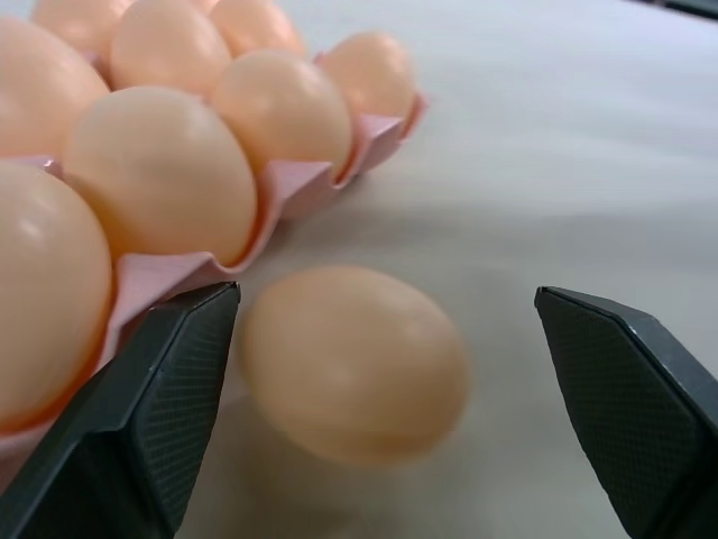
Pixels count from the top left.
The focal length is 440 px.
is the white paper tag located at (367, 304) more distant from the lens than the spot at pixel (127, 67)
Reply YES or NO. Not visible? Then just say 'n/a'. n/a
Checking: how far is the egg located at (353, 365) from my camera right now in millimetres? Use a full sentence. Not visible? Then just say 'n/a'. The depth of the egg located at (353, 365) is 79 millimeters.
